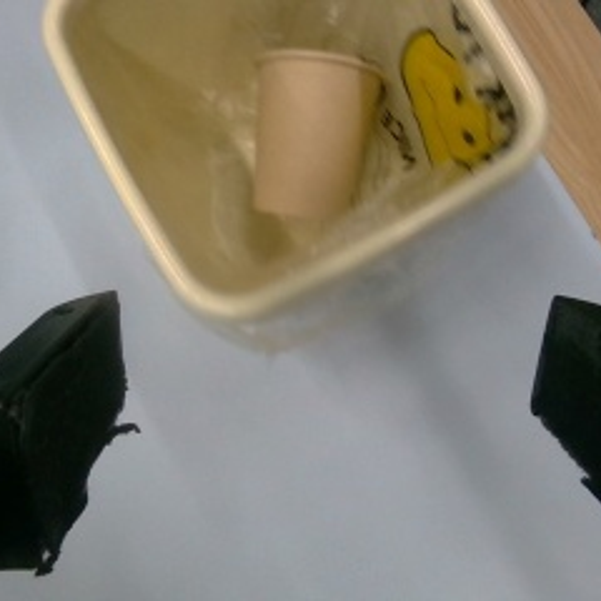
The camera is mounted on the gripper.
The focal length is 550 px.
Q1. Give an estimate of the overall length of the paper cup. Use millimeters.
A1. About 92 millimeters.

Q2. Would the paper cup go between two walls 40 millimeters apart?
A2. Nope.

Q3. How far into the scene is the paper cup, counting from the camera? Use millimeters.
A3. 304 millimeters, roughly.

